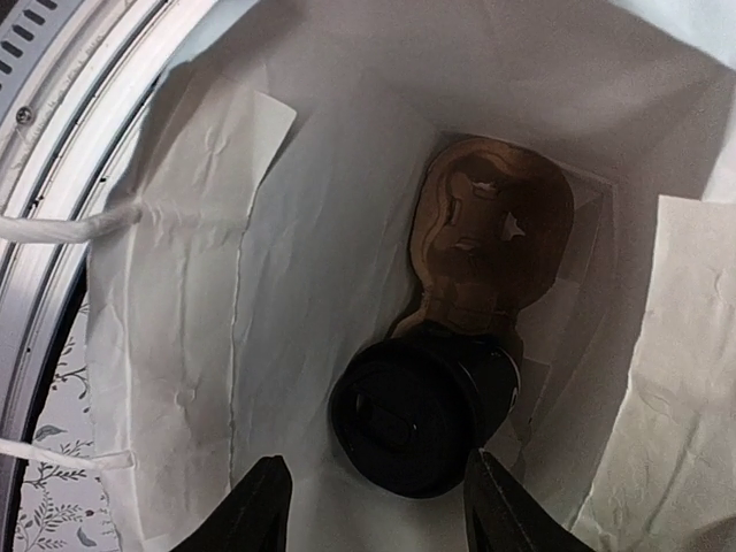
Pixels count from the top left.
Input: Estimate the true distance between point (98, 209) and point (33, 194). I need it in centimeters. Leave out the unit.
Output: 4.3
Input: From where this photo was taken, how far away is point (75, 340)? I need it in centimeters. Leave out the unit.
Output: 19.5
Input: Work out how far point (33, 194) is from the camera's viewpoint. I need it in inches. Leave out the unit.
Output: 6.4
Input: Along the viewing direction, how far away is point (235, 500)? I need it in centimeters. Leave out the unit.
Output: 7.0
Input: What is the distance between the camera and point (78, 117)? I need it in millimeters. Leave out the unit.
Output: 165
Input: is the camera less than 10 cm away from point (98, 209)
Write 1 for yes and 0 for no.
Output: 0
